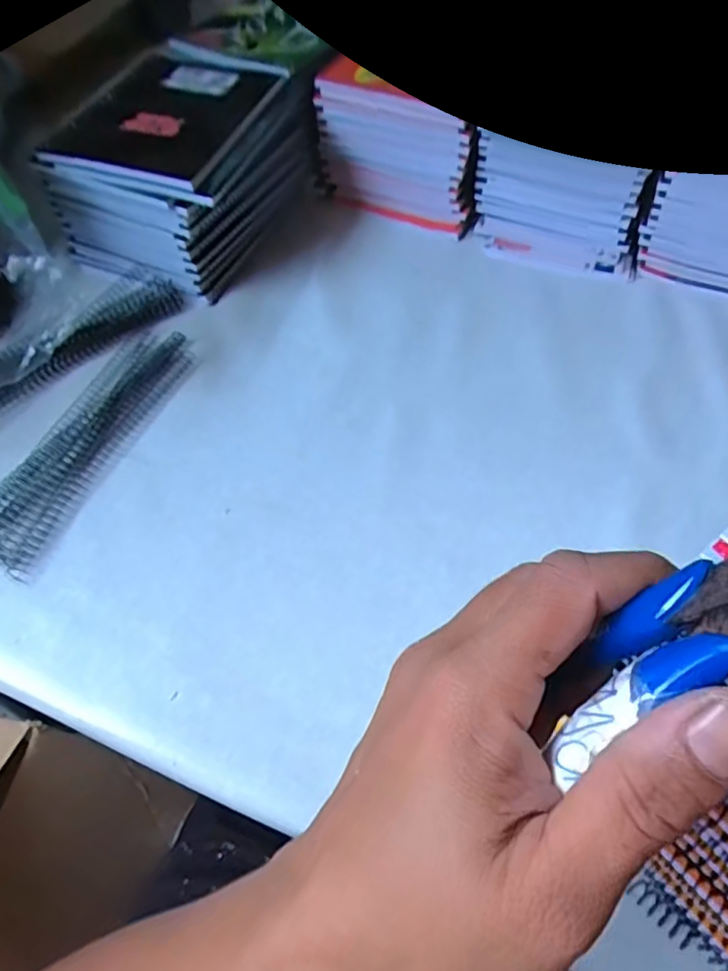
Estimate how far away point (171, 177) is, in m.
0.503
